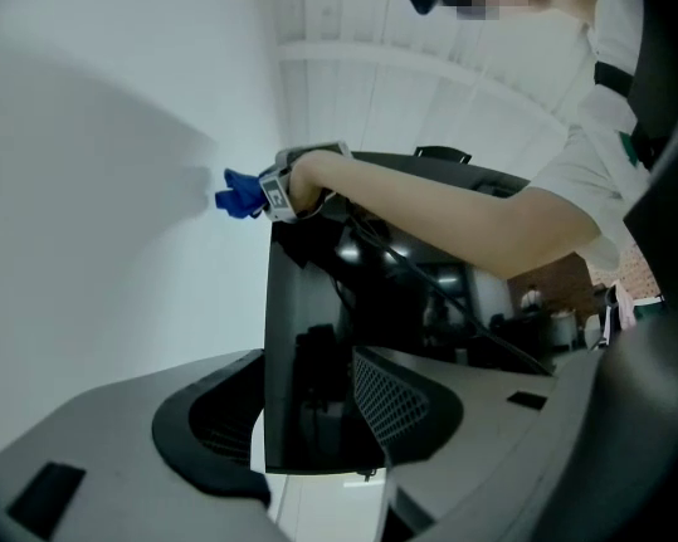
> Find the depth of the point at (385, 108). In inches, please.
about 51.2 inches
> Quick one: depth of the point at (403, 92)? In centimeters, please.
about 115.7 centimeters
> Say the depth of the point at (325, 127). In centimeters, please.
about 143.3 centimeters
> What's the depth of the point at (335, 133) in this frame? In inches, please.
about 59.3 inches
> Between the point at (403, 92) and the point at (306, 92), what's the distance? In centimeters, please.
about 79.2 centimeters
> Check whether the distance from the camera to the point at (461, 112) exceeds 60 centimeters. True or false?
true
